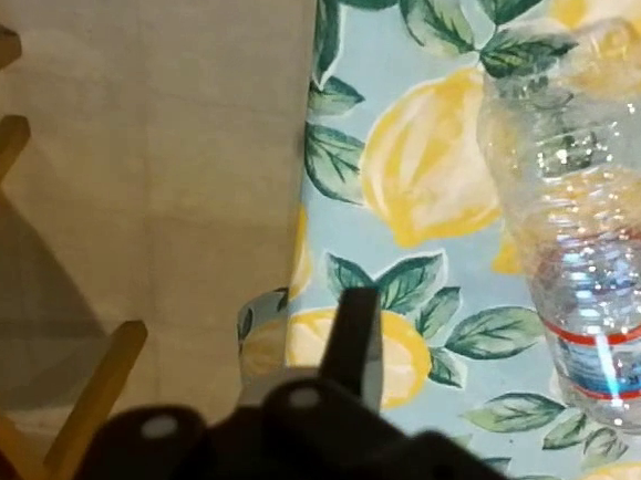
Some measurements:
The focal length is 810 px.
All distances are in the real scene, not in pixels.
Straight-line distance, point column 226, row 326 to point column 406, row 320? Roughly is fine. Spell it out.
One hundred twelve centimetres
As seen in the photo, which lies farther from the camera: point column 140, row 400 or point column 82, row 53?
Point column 140, row 400
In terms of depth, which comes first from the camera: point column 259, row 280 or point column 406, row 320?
Point column 406, row 320
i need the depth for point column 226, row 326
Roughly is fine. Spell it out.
One hundred fifty centimetres
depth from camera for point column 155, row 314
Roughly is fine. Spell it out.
One hundred fifty-one centimetres
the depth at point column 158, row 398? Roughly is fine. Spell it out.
One hundred sixty-three centimetres
